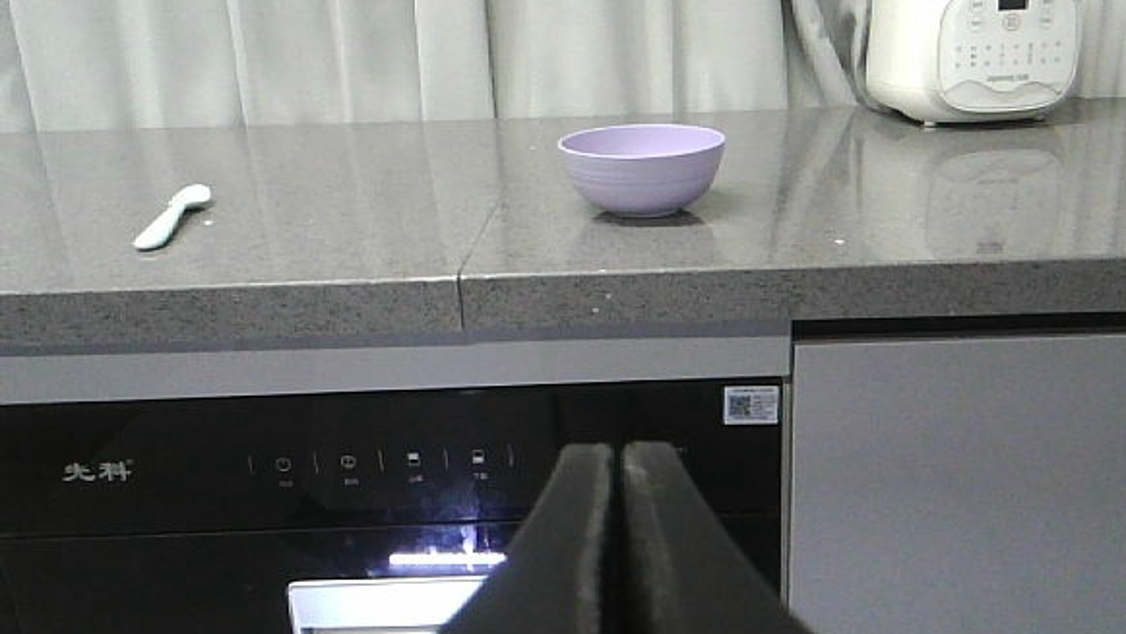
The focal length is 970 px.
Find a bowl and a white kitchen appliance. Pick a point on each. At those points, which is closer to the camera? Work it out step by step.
Bowl: at (640, 169), depth ≈ 71.4 cm
White kitchen appliance: at (975, 14), depth ≈ 100.3 cm
Compare the depths: 71.4 < 100.3
Answer: bowl
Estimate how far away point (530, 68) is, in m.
1.253
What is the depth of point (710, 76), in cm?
125.6
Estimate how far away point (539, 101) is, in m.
1.263
